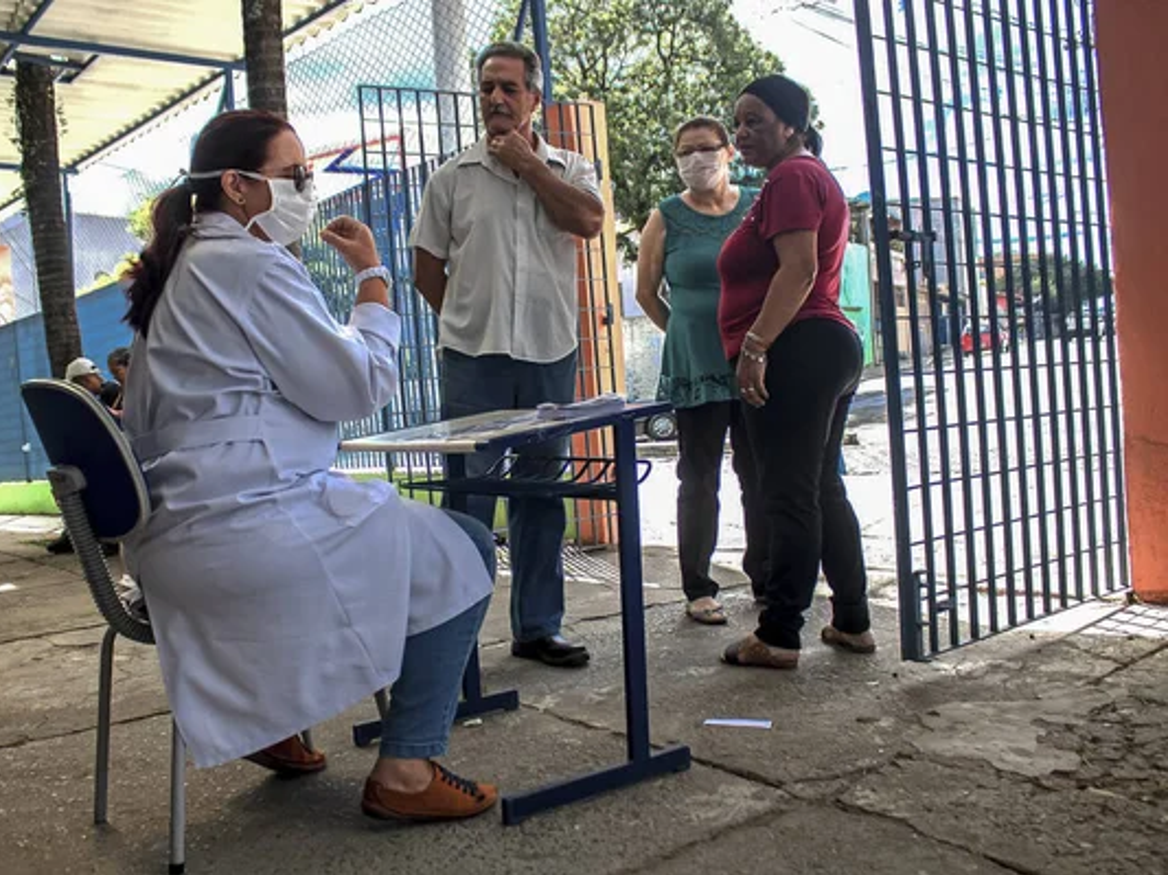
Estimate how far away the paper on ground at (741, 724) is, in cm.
305.1
